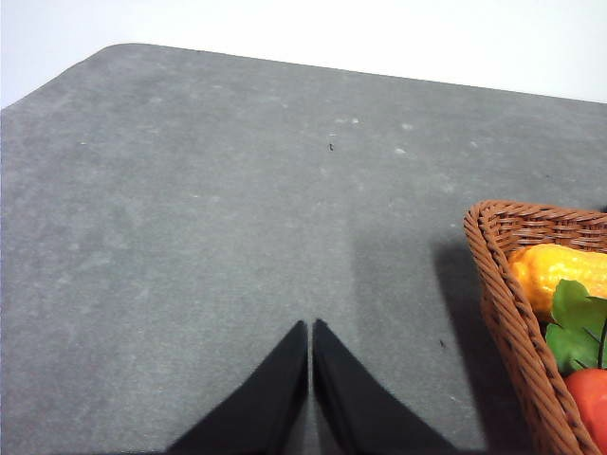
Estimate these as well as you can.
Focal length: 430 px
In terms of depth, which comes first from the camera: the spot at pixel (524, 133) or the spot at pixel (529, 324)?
the spot at pixel (529, 324)
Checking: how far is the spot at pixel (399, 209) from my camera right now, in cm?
39.7cm
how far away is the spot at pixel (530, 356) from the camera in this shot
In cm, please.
18.9cm
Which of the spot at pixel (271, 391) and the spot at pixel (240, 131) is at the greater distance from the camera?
the spot at pixel (240, 131)
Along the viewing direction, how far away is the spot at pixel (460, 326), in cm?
28.9cm
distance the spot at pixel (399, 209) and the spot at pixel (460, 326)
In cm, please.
13.8cm
